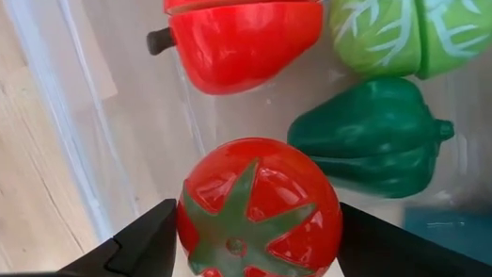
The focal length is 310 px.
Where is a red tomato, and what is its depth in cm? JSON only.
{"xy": [259, 213], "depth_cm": 8.3}
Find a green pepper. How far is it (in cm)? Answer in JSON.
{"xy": [372, 136], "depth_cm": 10.5}
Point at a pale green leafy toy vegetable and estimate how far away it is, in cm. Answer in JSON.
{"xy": [409, 32], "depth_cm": 9.5}
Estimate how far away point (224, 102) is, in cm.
15.9
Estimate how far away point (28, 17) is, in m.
0.169
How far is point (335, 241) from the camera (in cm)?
8.8
